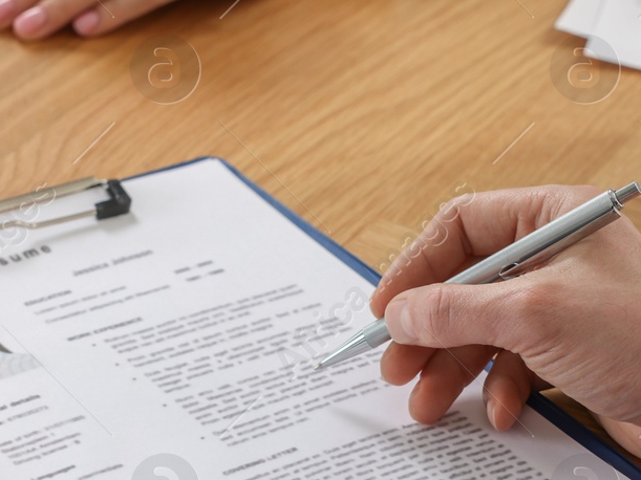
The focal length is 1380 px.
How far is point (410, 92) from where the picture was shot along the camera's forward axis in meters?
1.17

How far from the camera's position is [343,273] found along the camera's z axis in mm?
944

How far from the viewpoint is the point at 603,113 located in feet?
3.79

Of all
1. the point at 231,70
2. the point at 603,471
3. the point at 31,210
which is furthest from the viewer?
the point at 231,70

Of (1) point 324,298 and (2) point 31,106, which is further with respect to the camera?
(2) point 31,106

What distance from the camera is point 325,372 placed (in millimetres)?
852

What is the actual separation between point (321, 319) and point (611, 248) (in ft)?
0.63

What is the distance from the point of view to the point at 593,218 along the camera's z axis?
818 mm

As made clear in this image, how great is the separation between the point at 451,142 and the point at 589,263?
305mm

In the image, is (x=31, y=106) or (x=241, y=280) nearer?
(x=241, y=280)

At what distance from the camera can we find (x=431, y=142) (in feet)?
3.65

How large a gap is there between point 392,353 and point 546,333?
0.10 metres

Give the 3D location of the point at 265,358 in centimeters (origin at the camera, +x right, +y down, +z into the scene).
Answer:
(-3, 7, 86)

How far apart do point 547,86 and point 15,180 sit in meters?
0.46

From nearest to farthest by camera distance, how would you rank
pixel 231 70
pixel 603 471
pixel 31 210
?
pixel 603 471
pixel 31 210
pixel 231 70

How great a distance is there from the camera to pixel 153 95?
1140 mm

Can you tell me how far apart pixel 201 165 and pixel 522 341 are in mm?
339

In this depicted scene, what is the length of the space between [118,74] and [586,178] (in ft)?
1.31

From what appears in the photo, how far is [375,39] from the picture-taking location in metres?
1.25

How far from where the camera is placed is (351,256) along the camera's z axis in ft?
3.17

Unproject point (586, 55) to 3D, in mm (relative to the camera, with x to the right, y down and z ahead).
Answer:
(236, -164, 1221)

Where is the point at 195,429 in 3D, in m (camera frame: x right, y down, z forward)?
(-0.07, 0.11, 0.79)
